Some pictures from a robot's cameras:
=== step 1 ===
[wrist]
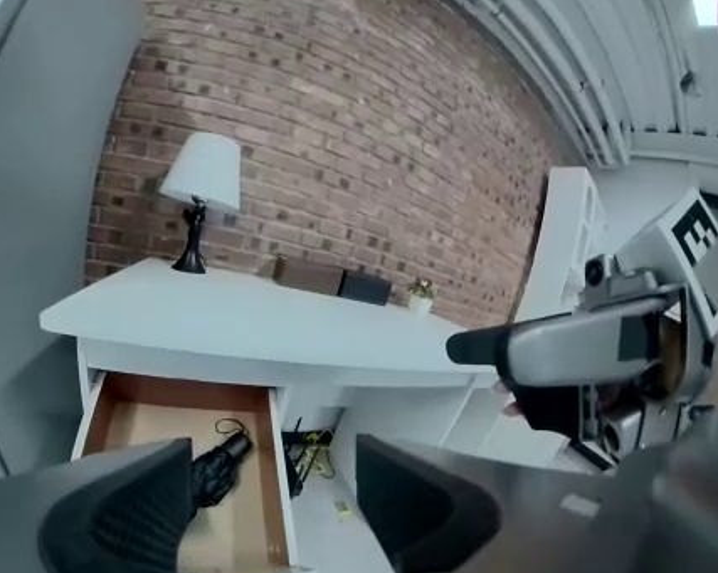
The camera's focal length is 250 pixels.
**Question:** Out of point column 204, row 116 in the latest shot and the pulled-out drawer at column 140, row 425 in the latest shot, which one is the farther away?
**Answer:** point column 204, row 116 in the latest shot

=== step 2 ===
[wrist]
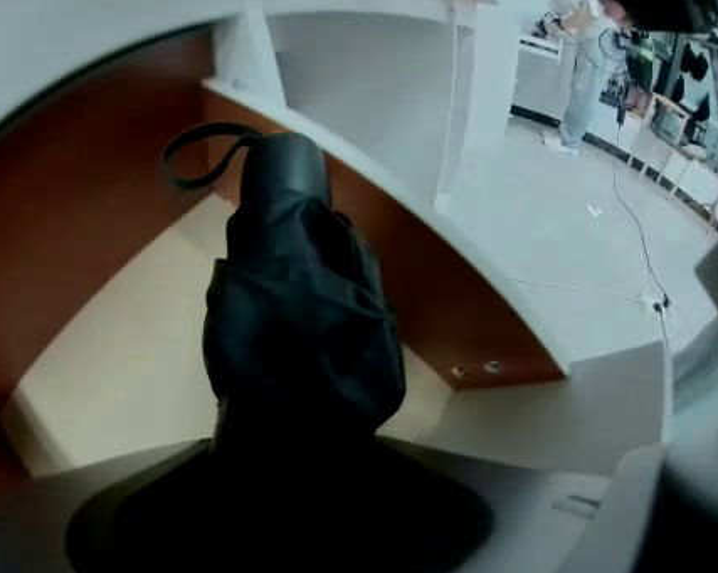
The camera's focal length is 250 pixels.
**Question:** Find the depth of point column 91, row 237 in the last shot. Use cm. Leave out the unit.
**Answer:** 10.3

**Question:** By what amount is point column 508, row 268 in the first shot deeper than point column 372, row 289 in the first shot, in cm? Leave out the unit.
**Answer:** 70.8

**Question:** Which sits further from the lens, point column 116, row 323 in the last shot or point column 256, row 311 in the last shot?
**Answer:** point column 116, row 323 in the last shot

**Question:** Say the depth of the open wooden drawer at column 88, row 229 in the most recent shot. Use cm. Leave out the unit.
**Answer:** 9.9

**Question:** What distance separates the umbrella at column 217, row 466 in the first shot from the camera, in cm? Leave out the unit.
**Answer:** 26.6

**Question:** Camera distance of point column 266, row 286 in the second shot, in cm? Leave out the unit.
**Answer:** 9.4

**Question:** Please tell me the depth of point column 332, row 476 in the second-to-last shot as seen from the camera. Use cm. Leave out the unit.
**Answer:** 90.8

